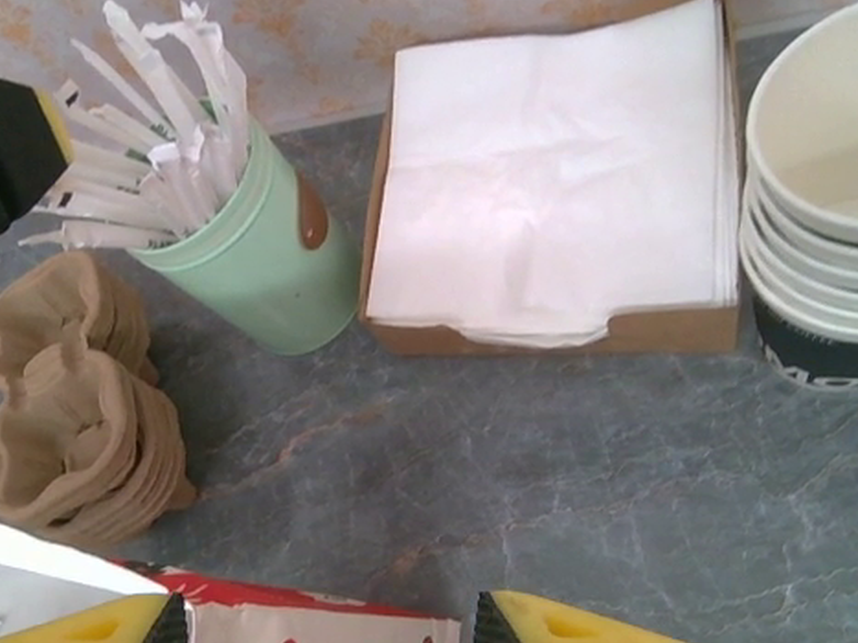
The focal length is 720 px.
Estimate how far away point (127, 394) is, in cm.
44.1
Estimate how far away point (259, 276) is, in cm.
43.2
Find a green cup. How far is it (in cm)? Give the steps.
Position in the image: (272, 263)
Opposite edges: (215, 311), (320, 203)
Apparent span = sqrt((320 - 215)^2 + (311 - 203)^2) = 151 px
Physical span: about 9.6 cm
Distance = focal length * physical span / apparent span = 720 * 9.6 / 151 = 45.8 cm
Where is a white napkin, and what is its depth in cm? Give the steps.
Position in the image: (563, 199)
Opposite edges: (384, 201), (734, 158)
Apparent span = sqrt((734 - 384)^2 + (201 - 158)^2) = 353 px
Physical span: about 20.2 cm
Distance = focal length * physical span / apparent span = 720 * 20.2 / 353 = 41.2 cm
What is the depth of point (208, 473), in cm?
51.8
